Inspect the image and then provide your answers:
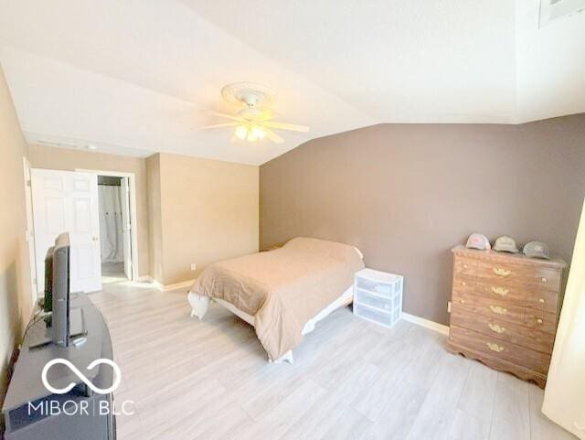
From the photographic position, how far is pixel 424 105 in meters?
2.25

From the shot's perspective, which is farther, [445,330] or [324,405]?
[445,330]

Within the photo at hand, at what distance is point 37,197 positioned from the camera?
343 centimetres

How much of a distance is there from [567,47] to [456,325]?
2.21m

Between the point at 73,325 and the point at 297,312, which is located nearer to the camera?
the point at 73,325

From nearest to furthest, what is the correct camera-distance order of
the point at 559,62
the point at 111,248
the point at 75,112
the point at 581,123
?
the point at 559,62, the point at 581,123, the point at 75,112, the point at 111,248

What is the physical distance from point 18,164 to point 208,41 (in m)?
2.24

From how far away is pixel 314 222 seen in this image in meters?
4.07

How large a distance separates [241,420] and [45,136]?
375 cm

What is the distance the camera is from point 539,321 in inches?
78.8

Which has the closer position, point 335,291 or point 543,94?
point 543,94

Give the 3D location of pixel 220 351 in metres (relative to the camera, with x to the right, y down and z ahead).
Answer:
(-0.70, 1.28, 2.44)

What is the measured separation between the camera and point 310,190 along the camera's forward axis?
13.4 feet

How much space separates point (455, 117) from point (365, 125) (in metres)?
1.12

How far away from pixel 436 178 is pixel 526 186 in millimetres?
764

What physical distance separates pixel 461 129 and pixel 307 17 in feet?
7.32

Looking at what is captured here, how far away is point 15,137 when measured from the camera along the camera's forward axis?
2227 millimetres

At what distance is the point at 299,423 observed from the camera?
1677 millimetres

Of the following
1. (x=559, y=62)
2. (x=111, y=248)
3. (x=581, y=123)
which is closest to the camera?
(x=559, y=62)

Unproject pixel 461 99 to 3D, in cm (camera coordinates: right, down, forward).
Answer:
(133, -95, 197)

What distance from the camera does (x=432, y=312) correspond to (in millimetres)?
2943

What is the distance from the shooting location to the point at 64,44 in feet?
5.27

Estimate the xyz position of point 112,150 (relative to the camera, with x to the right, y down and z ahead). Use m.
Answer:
(-2.71, -1.05, 3.77)
